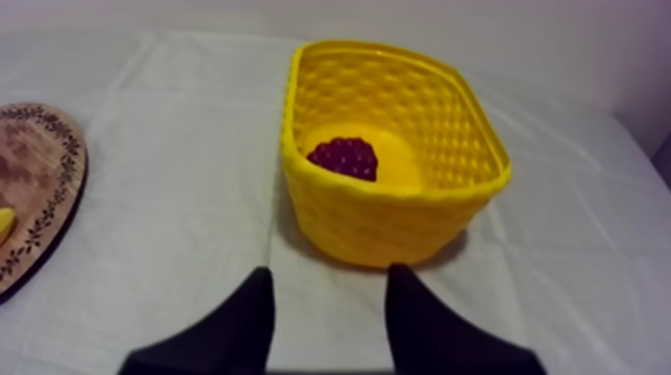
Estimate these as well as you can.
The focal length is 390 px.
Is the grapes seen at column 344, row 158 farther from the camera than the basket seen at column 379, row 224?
yes
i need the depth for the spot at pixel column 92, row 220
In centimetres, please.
29.4
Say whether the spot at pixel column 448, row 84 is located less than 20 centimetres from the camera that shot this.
no
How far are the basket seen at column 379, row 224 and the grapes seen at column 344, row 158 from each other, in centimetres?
9.9
